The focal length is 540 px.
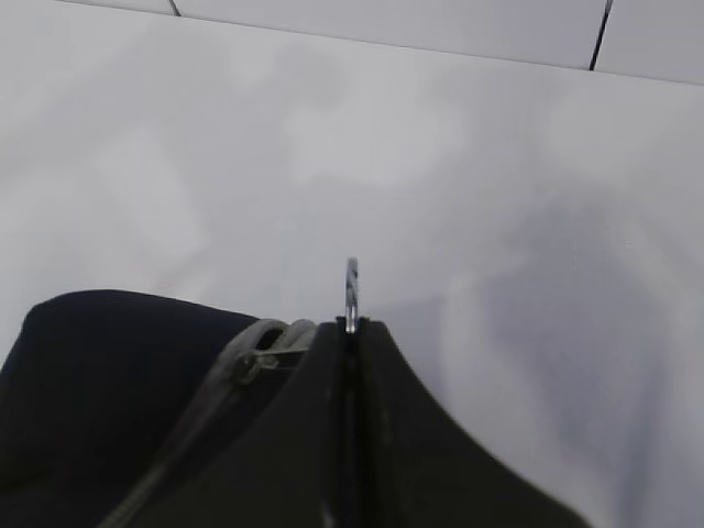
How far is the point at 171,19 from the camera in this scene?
0.570m

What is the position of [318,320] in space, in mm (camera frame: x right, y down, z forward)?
(-24, 51, 362)

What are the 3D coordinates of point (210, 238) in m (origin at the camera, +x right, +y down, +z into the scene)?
(-0.111, -0.005, 0.415)

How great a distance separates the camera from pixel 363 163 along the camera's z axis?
42.3 centimetres

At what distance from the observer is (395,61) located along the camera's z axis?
47.3cm

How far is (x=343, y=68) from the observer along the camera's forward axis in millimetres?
481

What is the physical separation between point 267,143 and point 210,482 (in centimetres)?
41.1

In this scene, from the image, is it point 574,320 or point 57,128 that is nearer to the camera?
point 574,320

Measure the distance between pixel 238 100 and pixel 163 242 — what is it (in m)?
0.152

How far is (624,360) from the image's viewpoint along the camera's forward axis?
314mm

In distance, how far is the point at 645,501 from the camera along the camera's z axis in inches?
10.97

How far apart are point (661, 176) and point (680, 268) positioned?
6.9cm

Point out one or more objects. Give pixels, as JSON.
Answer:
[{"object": "slider", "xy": [260, 362]}]

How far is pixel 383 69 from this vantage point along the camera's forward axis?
1.542ft

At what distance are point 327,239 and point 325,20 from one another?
23.5 centimetres

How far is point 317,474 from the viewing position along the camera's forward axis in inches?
2.59

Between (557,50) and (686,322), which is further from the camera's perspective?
(557,50)

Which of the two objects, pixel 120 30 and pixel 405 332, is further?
pixel 120 30
